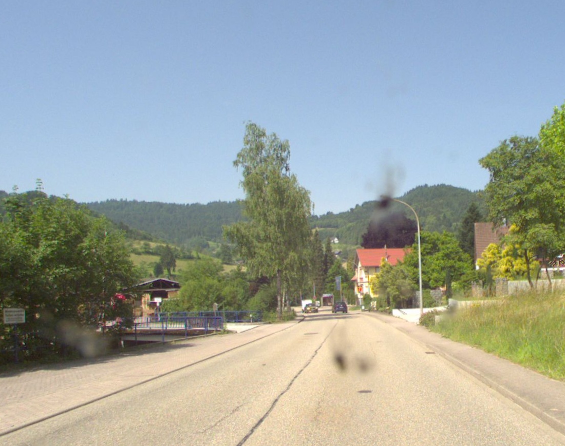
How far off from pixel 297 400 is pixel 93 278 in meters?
13.4

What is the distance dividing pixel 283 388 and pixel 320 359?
15.1 ft

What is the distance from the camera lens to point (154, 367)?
14.0m

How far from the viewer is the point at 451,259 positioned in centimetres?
5298

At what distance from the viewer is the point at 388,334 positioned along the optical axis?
74.9 ft

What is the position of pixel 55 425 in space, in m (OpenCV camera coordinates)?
(-3.14, 2.84, 7.21)

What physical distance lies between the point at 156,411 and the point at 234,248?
36.5 m

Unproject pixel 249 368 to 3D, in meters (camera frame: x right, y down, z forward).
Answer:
(-0.78, 3.57, 12.18)

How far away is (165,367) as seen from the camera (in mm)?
13819

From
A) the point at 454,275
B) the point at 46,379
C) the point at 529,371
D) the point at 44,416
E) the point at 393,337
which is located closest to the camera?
the point at 44,416

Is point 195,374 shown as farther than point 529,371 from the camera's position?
Yes

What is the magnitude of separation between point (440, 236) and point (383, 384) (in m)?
49.6

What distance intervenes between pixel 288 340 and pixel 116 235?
795cm

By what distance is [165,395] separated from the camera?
9095mm

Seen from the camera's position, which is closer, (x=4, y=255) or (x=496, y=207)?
(x=4, y=255)

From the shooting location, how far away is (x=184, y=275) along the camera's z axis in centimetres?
5837

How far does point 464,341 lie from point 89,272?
44.4 feet

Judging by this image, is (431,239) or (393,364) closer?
(393,364)

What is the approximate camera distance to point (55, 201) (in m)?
19.6

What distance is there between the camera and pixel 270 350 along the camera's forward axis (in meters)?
17.3

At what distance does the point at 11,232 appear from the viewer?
1935 cm

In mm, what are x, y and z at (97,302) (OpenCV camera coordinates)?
(-7652, 3458, 22233)

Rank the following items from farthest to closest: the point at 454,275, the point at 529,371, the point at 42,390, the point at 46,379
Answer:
the point at 454,275 > the point at 46,379 > the point at 42,390 > the point at 529,371
